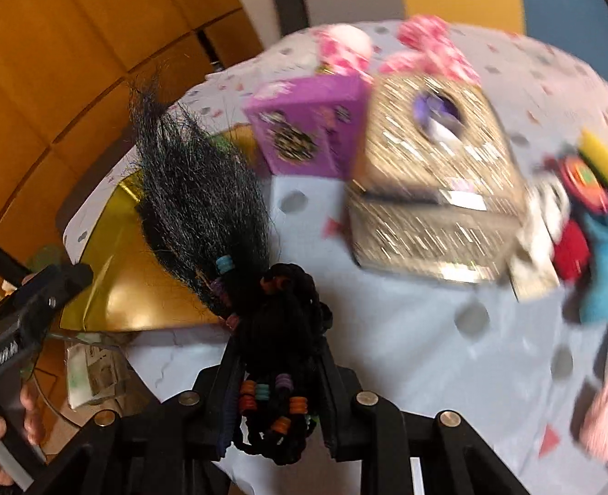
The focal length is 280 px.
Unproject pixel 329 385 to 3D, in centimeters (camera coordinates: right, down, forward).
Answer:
(0.9, 4.3, 8.1)

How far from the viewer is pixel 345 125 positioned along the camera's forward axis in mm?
241

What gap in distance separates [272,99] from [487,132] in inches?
7.47

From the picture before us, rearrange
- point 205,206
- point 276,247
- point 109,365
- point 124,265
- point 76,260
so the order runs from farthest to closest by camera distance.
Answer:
point 109,365 > point 76,260 > point 124,265 > point 276,247 > point 205,206

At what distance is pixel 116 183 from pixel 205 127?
0.246m

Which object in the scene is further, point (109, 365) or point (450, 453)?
point (109, 365)

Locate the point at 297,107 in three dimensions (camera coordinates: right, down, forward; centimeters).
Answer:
(-0.4, -13.1, 24.1)

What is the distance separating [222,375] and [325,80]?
0.262 metres

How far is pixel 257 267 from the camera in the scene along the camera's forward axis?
107mm

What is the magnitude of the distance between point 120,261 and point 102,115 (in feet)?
2.579

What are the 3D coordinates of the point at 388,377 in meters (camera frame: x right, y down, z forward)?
(0.061, 0.089, 0.177)

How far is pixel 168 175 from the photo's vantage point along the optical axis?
9.6 centimetres

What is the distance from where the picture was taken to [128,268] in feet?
1.081

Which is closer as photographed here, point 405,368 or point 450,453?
point 450,453

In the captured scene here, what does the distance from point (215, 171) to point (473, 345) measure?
0.660 feet

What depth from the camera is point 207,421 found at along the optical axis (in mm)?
64

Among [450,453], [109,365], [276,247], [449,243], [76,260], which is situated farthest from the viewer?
[109,365]

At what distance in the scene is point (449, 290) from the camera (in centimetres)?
20.1

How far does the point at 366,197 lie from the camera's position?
0.160 metres

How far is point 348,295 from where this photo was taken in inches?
8.71

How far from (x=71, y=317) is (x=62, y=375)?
97.1 centimetres

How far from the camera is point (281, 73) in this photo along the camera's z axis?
20.83 inches

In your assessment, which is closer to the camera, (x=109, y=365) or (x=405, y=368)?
(x=405, y=368)
